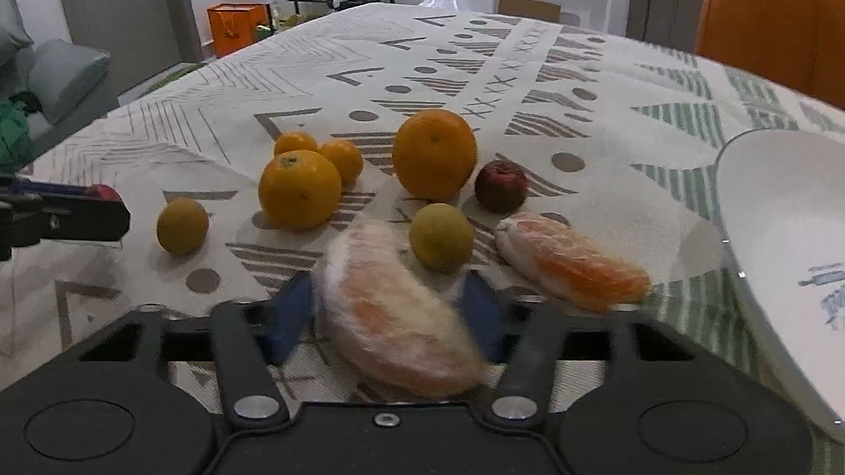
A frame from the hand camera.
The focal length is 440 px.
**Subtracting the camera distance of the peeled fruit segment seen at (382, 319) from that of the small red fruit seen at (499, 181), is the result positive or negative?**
Positive.

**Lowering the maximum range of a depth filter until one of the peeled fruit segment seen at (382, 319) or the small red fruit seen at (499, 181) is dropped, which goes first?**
The small red fruit.

